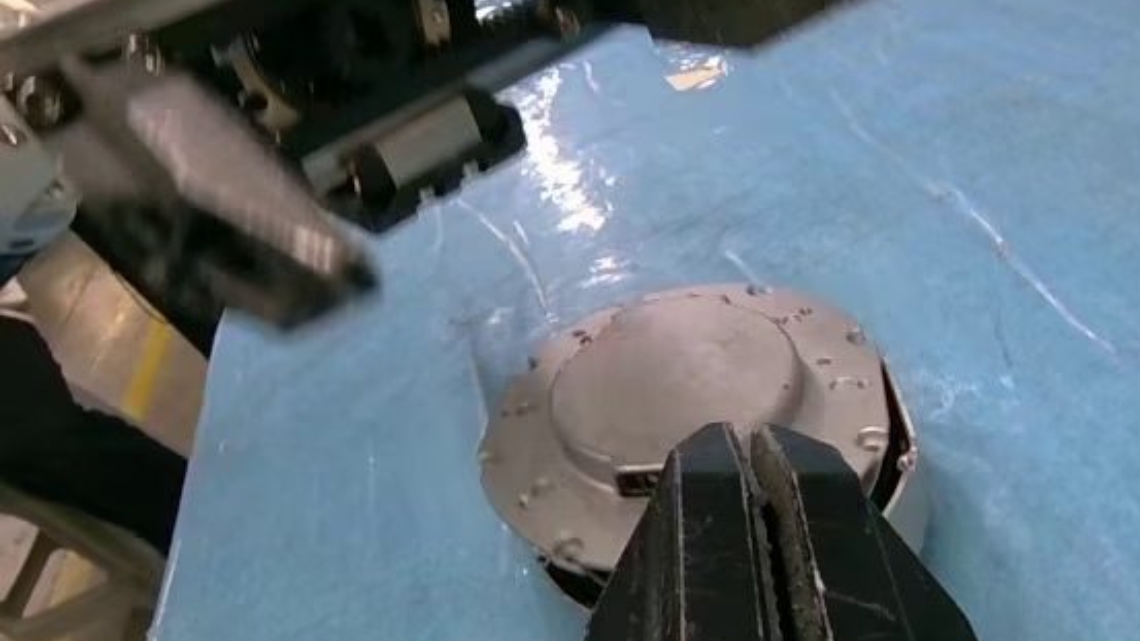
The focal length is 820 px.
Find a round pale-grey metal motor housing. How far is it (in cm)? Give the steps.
Pixel: (584, 429)
Edge pixels: (483, 443), (903, 410)
Size in the image = √((903 − 483)² + (443 − 410)²) = 421 px
Actual size ≈ 9.1 cm
Depth = focal length × actual size / size in the image = 820 × 9.1 / 421 = 17.7 cm
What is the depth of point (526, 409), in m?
0.189
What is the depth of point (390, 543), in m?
0.235
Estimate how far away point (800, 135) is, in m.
0.326
